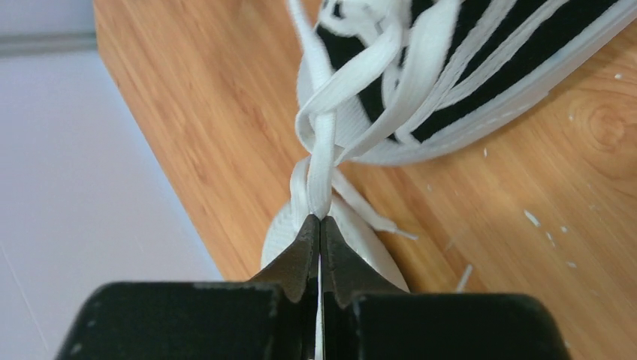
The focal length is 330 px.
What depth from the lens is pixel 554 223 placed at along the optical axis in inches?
5.88

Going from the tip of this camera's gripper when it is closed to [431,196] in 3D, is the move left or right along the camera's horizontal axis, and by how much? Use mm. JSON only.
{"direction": "right", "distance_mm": 65}

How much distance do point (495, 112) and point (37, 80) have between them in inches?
29.41

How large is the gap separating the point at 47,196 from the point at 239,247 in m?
0.326

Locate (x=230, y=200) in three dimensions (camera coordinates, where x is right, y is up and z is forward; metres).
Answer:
(-0.117, -0.022, 0.408)

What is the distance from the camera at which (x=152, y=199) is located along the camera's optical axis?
0.568 meters

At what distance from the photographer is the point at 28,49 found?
582 millimetres

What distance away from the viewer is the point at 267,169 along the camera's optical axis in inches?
12.52

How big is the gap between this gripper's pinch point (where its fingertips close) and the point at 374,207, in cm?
8.9

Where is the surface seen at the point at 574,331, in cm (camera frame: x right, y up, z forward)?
(12.5, -7.4, 16.0)

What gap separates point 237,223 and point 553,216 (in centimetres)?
35.1

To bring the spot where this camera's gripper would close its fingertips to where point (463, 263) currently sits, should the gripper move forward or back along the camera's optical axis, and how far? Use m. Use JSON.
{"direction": "forward", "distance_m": 0.044}

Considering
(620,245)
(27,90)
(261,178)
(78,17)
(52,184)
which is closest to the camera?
(620,245)

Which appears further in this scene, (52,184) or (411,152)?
(52,184)

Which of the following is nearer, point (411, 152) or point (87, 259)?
point (411, 152)

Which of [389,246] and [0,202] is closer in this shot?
[389,246]

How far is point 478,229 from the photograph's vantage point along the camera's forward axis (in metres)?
0.178

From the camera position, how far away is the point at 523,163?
150 mm

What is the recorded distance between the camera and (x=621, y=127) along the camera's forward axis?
12.1 centimetres

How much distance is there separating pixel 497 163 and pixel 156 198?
0.563 metres

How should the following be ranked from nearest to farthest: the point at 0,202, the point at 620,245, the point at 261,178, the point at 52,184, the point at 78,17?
the point at 620,245 → the point at 261,178 → the point at 0,202 → the point at 52,184 → the point at 78,17

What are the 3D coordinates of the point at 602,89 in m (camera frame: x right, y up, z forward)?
(0.105, 0.035, 0.121)

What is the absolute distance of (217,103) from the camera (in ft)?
1.130

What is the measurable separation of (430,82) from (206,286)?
0.296 feet

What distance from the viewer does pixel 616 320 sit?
0.476 feet

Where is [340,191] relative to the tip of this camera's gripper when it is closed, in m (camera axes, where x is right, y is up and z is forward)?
(0.013, 0.011, 0.087)

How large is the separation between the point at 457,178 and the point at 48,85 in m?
0.716
